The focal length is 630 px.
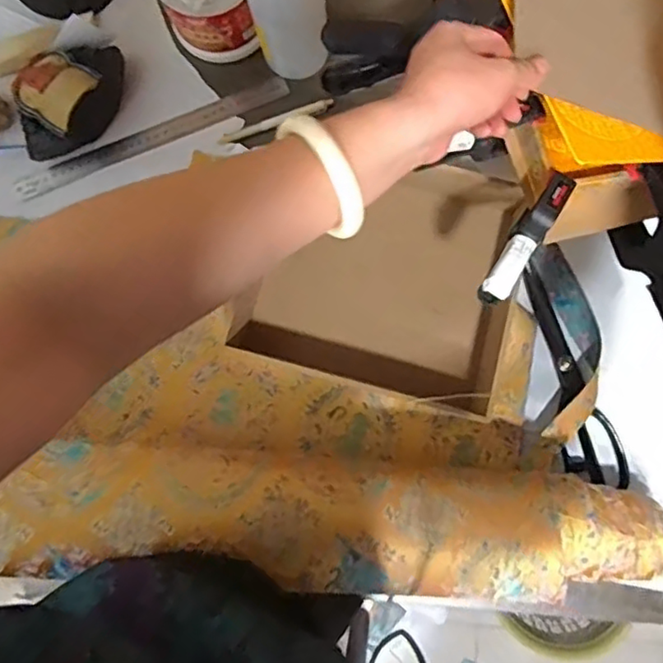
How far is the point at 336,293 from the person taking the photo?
673mm

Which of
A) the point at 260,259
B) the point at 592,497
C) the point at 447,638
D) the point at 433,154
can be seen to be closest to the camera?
the point at 260,259

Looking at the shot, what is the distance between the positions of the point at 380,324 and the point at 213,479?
0.740 ft

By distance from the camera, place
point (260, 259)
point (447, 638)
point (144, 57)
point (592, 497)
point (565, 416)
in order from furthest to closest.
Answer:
point (447, 638), point (144, 57), point (565, 416), point (592, 497), point (260, 259)

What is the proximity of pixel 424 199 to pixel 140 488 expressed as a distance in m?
0.391

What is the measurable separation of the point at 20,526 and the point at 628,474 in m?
0.565

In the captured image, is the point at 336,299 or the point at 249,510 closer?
the point at 249,510

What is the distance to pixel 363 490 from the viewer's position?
0.583 meters

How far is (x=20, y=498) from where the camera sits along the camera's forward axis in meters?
0.584

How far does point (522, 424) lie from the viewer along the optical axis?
0.649 m

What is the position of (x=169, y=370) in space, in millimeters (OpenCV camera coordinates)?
(-168, 35, 681)

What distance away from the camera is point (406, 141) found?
1.170 feet

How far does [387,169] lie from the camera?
1.194ft

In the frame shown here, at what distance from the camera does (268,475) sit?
1.932 feet

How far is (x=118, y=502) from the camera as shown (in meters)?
0.586

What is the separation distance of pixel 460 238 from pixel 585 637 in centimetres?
78.5

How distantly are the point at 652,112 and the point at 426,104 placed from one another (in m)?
0.216

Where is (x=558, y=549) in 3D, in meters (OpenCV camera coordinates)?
(0.194, 0.178, 0.558)

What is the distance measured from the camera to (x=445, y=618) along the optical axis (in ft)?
4.483

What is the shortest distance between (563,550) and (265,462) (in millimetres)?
267

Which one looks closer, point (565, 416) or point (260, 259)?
point (260, 259)

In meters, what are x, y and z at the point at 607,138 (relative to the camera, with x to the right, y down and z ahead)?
(0.197, -0.138, 0.418)

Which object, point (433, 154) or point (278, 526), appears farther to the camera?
point (278, 526)
